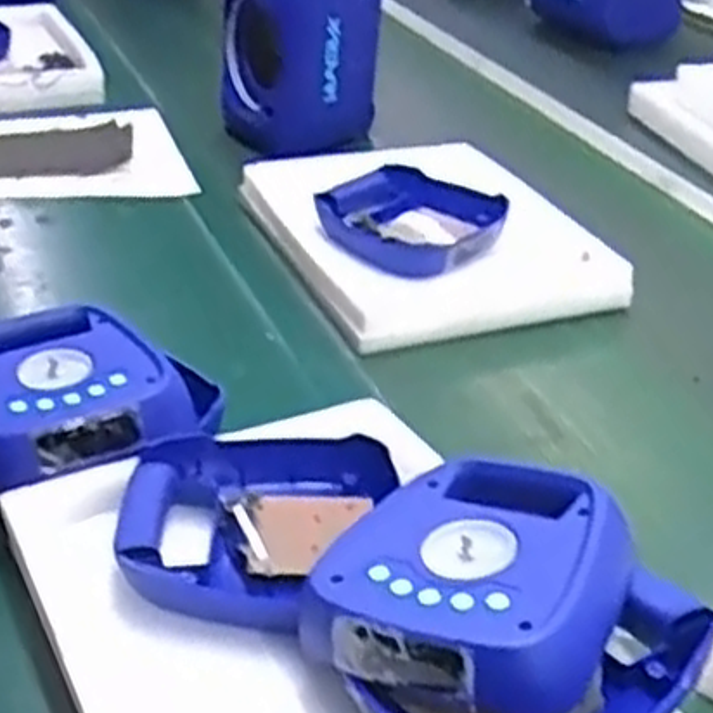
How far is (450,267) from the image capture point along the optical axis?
112.9 centimetres

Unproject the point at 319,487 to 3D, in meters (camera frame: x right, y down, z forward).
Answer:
(-0.025, 0.089, 0.769)

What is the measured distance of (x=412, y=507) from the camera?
0.662 metres

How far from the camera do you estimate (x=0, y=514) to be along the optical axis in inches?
29.16

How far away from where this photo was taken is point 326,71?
145.0 cm

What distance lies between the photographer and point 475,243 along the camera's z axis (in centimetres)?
114.9

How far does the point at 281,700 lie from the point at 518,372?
479 millimetres

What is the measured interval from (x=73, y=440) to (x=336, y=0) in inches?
32.84

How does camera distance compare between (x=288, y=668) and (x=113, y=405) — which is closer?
(x=288, y=668)

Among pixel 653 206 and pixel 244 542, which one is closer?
pixel 244 542

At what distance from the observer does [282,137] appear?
1511 millimetres

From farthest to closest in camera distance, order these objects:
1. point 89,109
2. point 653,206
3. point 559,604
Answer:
point 89,109 → point 653,206 → point 559,604

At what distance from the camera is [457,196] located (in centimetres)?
123.6

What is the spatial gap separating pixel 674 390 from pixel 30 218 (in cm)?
68.3

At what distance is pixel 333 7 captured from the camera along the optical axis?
1.410 metres

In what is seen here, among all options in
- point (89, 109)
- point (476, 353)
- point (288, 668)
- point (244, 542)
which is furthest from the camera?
point (89, 109)

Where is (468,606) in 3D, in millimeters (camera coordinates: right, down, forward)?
(57, 129, 581)

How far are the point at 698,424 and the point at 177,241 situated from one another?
544 millimetres

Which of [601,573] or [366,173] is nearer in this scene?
[601,573]

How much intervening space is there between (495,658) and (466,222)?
72.1 cm

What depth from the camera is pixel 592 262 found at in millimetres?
1137

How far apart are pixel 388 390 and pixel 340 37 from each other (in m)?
0.600

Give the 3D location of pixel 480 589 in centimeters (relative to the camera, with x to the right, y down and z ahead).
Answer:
(6.4, 12.1, 58.8)
